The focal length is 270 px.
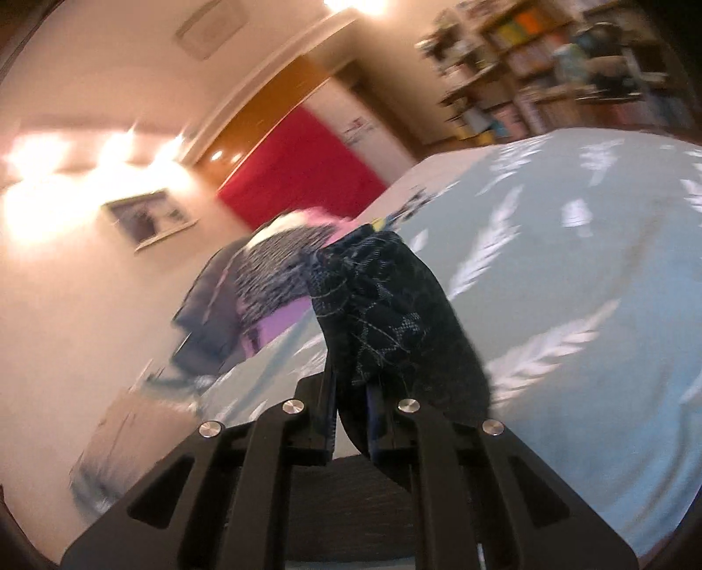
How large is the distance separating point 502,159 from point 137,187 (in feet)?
10.011

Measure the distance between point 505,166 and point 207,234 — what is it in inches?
114.41

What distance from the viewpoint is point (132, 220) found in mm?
1738

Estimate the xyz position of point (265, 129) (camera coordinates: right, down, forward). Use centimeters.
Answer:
(-118.3, -228.7, 326.7)

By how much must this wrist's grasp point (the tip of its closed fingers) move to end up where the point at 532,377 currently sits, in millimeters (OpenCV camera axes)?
(192, 57, 94)

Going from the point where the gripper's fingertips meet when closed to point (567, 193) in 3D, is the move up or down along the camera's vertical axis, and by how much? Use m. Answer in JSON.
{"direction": "up", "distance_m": 0.203}

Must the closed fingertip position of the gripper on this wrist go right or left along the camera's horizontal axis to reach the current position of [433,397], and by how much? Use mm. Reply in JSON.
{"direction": "right", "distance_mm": 38}

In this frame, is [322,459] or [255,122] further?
[255,122]

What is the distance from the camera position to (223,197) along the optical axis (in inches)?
134.82

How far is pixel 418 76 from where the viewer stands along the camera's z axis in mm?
3056

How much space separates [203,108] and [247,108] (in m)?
0.672

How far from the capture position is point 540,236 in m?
0.348

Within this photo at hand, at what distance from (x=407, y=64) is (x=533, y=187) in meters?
4.105

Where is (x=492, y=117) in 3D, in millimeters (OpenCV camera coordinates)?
(1800, -2129, 2503)

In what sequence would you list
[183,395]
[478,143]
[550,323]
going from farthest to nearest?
1. [478,143]
2. [183,395]
3. [550,323]

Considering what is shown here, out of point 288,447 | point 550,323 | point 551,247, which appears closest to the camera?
point 288,447

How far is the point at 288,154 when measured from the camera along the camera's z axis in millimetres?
3175

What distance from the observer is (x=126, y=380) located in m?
1.012

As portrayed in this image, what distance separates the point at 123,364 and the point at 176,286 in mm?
881

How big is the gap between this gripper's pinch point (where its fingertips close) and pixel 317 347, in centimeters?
60.3

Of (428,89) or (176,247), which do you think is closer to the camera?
(176,247)

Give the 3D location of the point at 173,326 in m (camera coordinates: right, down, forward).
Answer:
(-1.186, 0.263, 1.541)

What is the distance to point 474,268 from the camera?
1.454 ft

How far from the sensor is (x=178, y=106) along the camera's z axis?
2357 mm

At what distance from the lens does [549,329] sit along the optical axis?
0.795ft

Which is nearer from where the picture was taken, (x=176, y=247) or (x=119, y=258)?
(x=119, y=258)

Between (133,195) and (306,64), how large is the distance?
2979 mm
